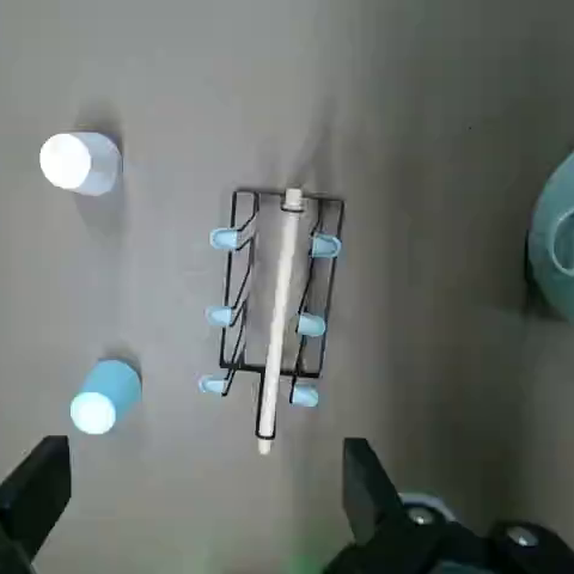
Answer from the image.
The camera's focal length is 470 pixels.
- Is the light blue cup at (110, 389) located at the right of the gripper, in this picture?
- Nope.
- Would moving the gripper 20cm in its pointing direction leave it still before the light blue cup at (110, 389)?
- Yep.
